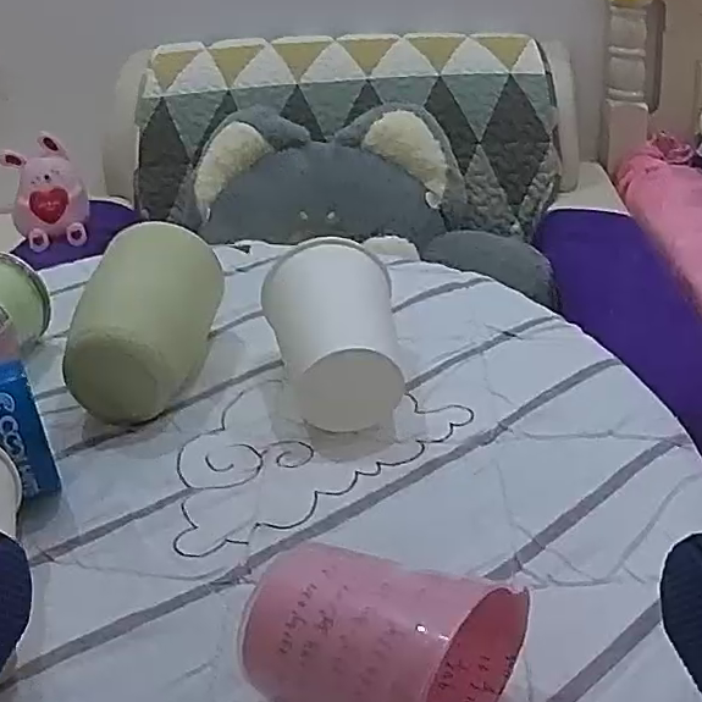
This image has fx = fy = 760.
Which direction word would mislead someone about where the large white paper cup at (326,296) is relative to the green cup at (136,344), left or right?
Left.
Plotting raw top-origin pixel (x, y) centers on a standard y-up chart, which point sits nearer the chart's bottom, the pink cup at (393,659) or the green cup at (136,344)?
The green cup.
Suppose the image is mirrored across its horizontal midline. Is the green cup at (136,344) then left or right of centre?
Left.
